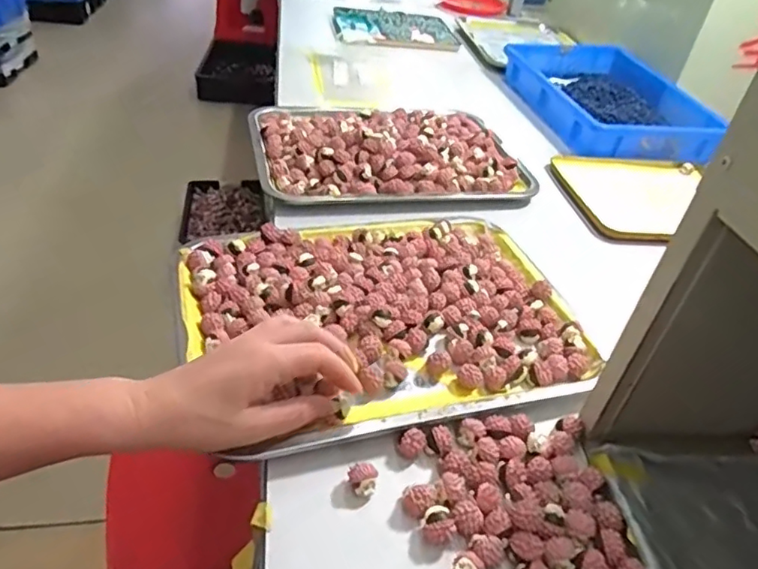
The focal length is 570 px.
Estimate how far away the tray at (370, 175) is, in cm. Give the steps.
Edges: (256, 168), (526, 168)
True size ≈ 36.4 cm
Size in pixels = 526 − 256 = 270 px
Distance = focal length × true size / size in pixels = 570 × 36.4 / 270 = 76.8 cm
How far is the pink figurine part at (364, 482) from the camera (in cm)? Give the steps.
Edges: (362, 461), (362, 498)
True size ≈ 2.4 cm
Size in pixels = 498 − 461 = 37 px
Distance = focal length × true size / size in pixels = 570 × 2.4 / 37 = 37.0 cm
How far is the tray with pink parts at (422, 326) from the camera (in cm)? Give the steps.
Edges: (186, 359), (550, 286)
True size ≈ 33.3 cm
Size in pixels = √((550 − 186)² + (359 − 286)²) = 371 px
Distance = focal length × true size / size in pixels = 570 × 33.3 / 371 = 51.2 cm
